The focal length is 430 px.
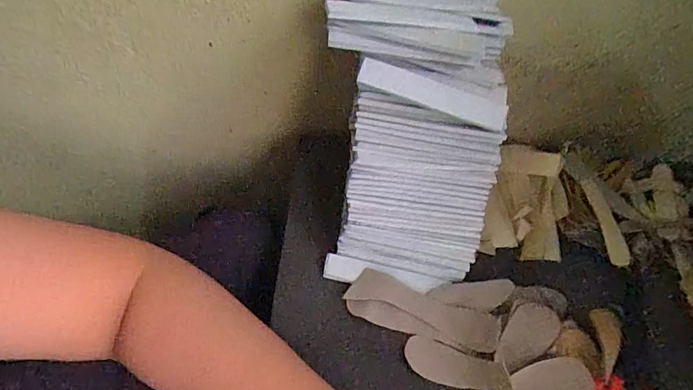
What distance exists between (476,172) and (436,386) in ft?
0.524

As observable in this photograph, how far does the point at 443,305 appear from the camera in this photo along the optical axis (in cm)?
35.6

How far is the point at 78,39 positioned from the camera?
40.7cm

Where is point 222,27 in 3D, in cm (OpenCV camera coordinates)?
(-11.1, -15.0, 37.9)

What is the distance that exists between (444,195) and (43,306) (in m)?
0.280

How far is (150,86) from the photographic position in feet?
1.476

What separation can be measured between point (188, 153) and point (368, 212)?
0.277m

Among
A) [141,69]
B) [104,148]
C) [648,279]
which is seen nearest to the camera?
[648,279]

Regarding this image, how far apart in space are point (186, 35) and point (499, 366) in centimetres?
38.4

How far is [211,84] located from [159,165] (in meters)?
0.152

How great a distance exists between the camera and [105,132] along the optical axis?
0.495m

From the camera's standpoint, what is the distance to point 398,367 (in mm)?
325

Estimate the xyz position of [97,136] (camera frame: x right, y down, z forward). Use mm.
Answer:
(-293, -69, 501)

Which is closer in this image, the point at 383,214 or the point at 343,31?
the point at 343,31

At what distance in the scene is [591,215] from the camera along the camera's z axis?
1.324 ft

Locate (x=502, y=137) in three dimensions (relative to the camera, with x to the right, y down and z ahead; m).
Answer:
(0.111, -0.041, 0.310)

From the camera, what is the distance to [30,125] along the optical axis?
497mm

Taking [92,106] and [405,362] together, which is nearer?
[405,362]

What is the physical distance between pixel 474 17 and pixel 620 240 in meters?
0.243

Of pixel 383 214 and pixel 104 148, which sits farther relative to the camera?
pixel 104 148

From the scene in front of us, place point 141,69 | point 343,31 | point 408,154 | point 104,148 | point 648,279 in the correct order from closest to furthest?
point 343,31 < point 408,154 < point 648,279 < point 141,69 < point 104,148

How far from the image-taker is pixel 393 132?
319 millimetres

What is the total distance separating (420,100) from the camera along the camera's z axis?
1.020 ft
